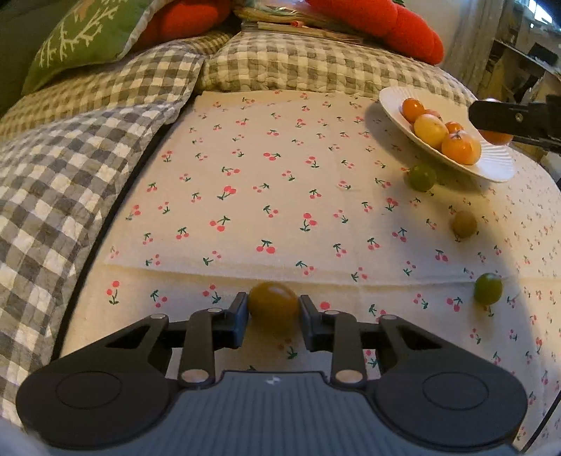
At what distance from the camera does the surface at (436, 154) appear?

approx. 0.220 metres

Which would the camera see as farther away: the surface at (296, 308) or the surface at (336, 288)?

the surface at (336, 288)

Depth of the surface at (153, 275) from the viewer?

approx. 0.176 metres

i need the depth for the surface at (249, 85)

approx. 0.332 metres

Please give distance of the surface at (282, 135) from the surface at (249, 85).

approx. 0.126 metres

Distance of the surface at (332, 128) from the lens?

approx. 0.294 metres

